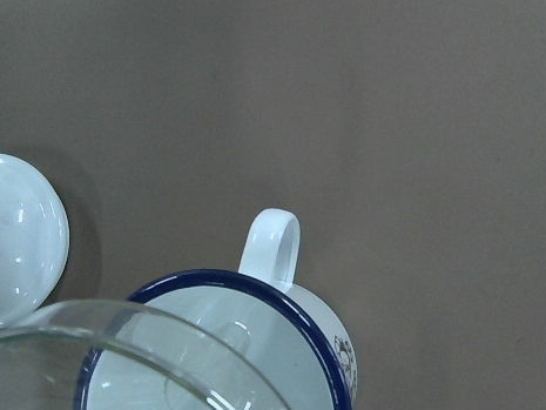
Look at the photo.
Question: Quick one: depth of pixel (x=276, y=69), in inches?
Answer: 12.3 in

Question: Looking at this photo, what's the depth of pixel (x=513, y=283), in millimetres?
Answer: 273 mm

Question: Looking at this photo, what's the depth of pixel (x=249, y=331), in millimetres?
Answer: 207 mm

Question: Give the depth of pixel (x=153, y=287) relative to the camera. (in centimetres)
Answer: 21.5 cm

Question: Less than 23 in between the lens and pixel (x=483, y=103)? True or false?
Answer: True

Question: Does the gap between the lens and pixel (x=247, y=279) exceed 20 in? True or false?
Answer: False

